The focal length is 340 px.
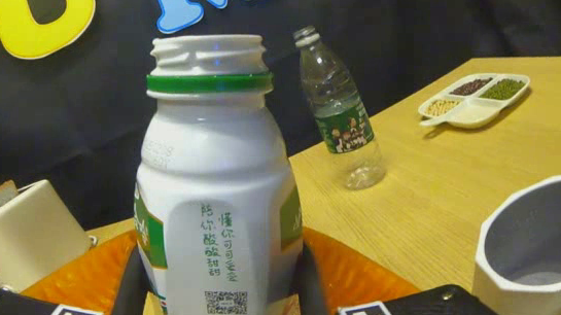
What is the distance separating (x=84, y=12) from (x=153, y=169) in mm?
676

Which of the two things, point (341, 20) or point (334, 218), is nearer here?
point (334, 218)

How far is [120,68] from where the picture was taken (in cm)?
60.1

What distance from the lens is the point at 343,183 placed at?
0.42 meters

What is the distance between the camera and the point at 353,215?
361mm

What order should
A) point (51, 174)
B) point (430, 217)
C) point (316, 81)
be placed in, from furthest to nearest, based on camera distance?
point (51, 174) → point (316, 81) → point (430, 217)

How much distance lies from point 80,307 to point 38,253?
1.108 feet

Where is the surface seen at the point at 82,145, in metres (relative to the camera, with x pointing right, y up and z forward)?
(-0.404, 0.013, 0.614)

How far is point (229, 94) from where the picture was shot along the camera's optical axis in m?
0.09

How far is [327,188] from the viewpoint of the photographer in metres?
0.44

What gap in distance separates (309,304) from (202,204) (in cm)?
4.9

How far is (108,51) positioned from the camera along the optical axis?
23.06 inches

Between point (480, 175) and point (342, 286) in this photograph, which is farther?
point (480, 175)

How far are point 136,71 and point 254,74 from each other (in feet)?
2.02

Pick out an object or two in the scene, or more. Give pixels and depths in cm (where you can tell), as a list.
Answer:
- cream box [15, 236]: 28.8 cm
- cup [550, 247]
- divided dish [474, 101]: 48.0 cm
- clear water bottle [342, 119]

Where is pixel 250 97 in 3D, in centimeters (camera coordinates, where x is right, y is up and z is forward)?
(-0.8, 1.9, 9.3)

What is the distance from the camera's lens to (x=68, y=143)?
1.981 feet

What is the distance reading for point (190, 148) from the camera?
3.51 inches
